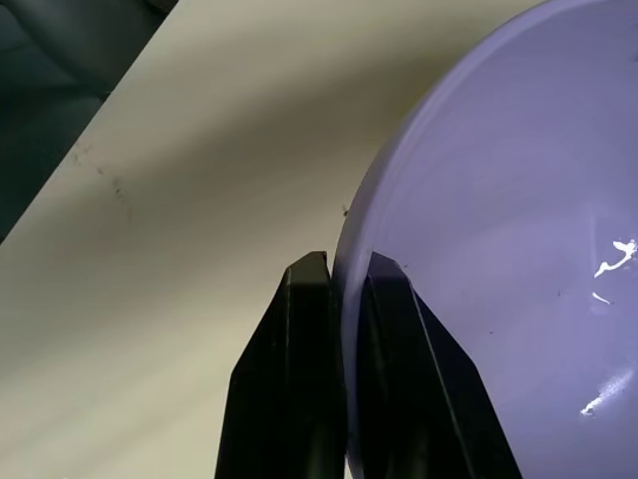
- Which has more distance from the camera: the spot at pixel (x=538, y=10) or the spot at pixel (x=168, y=177)?
= spot at pixel (x=168, y=177)
- Give the 3D distance separating the spot at pixel (x=538, y=10) and the spot at pixel (x=620, y=221). Give it in millimetres. Number only.
= 90
- For the log: distance between the spot at pixel (x=79, y=184) and the spot at pixel (x=380, y=271) (millimetres)? Number only.
= 198
- the depth at the spot at pixel (x=620, y=221) (millimetres)? Number only.
= 141
- what's the real distance the spot at pixel (x=439, y=230) to the spot at pixel (x=168, y=177)
Give it in millimetres. Number only.
= 160
- From the camera, how far is the spot at pixel (x=380, y=271) (millimetres)? Number only.
= 79
- From where this photo was taken, how far away is the spot at pixel (x=79, y=184) (millimetres)? Number only.
= 226
- Range to the spot at pixel (x=439, y=230) (millimetres)? Number only.
= 122
